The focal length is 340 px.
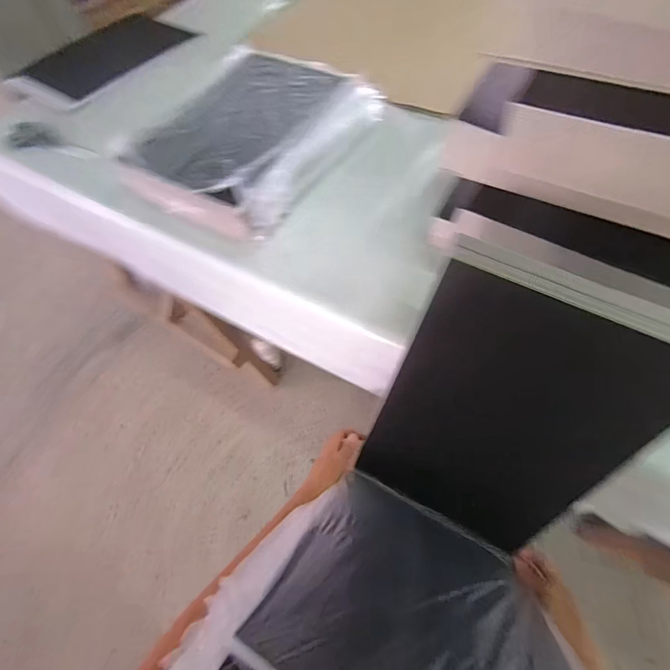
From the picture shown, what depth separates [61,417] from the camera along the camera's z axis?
3.937 ft

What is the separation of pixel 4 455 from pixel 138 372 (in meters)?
0.462

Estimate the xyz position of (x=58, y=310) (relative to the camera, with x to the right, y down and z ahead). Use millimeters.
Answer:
(-1090, -97, 1353)

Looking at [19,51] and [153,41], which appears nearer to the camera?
[19,51]

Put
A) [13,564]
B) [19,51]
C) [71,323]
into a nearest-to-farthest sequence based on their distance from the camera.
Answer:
1. [19,51]
2. [13,564]
3. [71,323]

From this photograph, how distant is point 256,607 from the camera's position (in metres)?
0.218

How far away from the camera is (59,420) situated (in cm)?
119.3

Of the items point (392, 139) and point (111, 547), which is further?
point (111, 547)

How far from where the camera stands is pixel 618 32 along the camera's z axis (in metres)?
0.319

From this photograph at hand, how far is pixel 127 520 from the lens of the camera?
1067 millimetres

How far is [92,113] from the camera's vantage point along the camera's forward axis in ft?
2.334

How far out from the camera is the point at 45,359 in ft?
4.320

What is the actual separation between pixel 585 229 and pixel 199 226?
0.548 meters

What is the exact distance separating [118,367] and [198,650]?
131.2cm

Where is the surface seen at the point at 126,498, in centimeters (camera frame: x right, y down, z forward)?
(-66.5, 52.2, 109.1)

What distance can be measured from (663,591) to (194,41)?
1891 millimetres

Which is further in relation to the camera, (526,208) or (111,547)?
(111,547)

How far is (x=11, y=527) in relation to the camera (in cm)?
105.1

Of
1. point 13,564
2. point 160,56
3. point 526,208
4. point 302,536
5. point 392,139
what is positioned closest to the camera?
point 302,536

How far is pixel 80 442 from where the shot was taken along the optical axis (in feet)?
3.778

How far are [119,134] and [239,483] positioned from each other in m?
1.006

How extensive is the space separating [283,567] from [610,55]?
0.541 meters

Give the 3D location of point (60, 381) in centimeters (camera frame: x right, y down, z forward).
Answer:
(-100.8, 17.2, 125.7)
